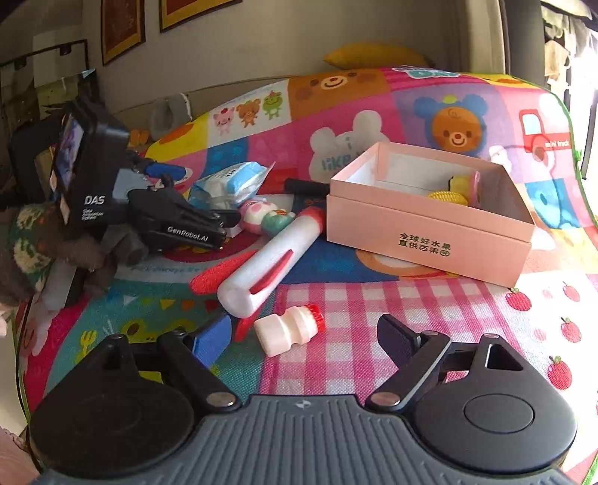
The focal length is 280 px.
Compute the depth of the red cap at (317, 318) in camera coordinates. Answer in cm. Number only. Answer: 18.8
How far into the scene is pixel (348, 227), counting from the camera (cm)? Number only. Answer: 26.2
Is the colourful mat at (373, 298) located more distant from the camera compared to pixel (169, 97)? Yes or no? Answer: no
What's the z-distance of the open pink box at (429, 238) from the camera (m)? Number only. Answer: 0.226
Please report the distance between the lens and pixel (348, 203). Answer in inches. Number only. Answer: 9.8
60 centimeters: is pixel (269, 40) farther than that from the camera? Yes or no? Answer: yes
